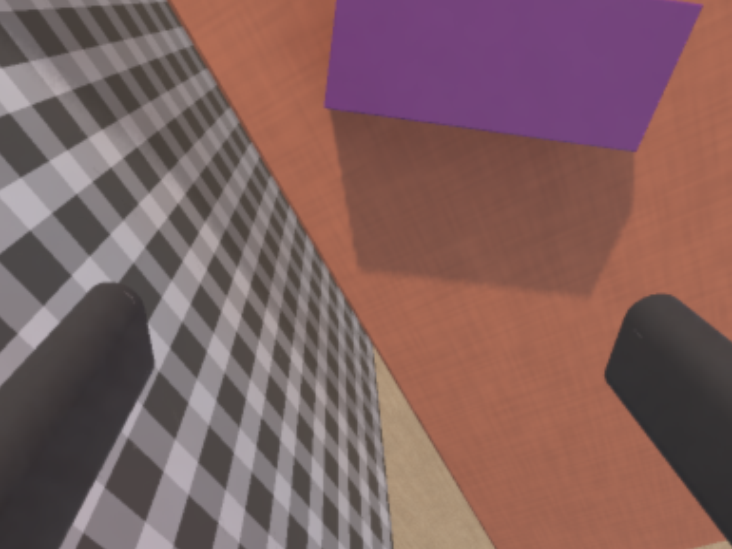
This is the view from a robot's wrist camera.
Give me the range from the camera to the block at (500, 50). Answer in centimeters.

16

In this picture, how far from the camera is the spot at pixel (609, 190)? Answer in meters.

0.22

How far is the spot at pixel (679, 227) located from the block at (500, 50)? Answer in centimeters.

13

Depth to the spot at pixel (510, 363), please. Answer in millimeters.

268

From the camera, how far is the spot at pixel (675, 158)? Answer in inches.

9

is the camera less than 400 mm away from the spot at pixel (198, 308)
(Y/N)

Y

